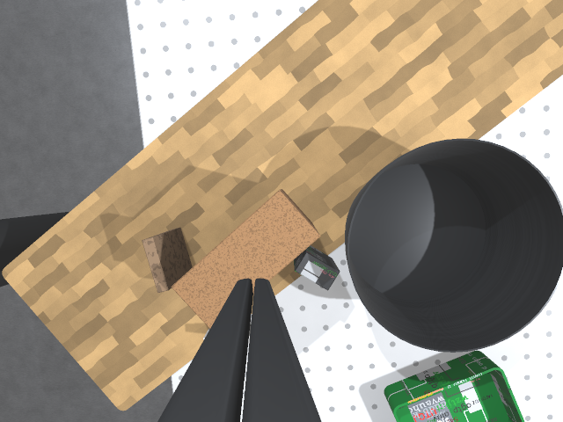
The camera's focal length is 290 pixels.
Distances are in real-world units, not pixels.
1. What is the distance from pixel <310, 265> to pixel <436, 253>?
13.8 cm
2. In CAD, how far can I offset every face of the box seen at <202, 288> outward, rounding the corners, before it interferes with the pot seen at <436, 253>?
2.2 cm
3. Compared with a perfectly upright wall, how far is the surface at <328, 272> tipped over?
90 degrees
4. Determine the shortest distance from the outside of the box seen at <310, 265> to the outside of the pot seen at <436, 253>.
0.8 cm
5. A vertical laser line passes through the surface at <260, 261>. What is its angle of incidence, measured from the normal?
0 degrees
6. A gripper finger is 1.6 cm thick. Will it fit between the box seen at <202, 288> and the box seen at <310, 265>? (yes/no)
No
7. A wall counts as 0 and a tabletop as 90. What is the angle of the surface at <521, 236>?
10 degrees
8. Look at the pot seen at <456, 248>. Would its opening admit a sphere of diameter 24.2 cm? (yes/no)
No
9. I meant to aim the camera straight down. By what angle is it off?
5 degrees
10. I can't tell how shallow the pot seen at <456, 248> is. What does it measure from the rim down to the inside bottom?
7.3 cm
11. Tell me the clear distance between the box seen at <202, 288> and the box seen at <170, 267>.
1.4 cm
